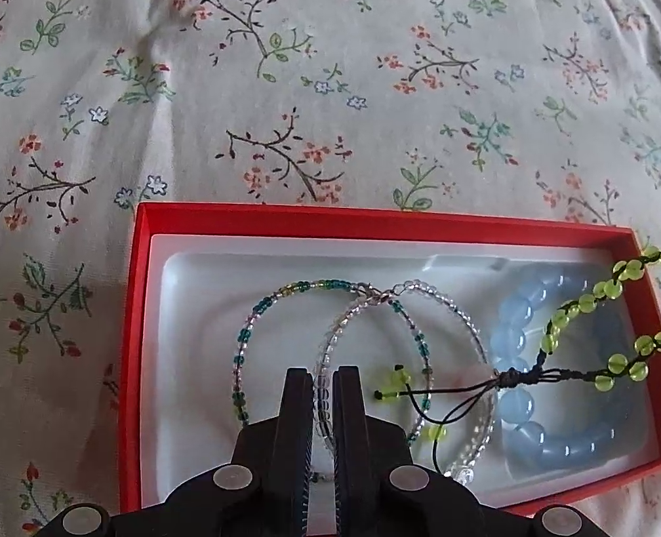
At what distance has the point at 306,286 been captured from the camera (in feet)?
0.468

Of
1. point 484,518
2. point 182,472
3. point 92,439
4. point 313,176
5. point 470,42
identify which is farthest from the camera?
point 470,42

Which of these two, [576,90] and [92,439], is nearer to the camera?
[92,439]

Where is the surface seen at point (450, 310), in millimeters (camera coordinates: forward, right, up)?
(153, 39, -14)

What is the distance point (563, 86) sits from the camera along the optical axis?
0.261 metres

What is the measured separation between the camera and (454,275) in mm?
158

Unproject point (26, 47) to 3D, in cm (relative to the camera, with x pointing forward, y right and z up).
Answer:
(20.5, -16.8, 12.0)

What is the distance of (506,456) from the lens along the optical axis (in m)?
0.137

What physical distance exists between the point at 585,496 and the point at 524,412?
1.37 inches

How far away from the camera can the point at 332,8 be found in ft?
0.776

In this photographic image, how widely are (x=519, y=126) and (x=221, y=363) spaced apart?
20.1 cm

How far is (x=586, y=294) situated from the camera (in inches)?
6.36

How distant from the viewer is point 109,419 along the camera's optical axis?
14.7 cm

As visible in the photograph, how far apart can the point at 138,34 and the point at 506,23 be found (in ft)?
0.724

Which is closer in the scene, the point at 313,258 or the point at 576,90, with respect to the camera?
the point at 313,258

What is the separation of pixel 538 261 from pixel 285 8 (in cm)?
18.1

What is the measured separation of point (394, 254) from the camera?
153 millimetres
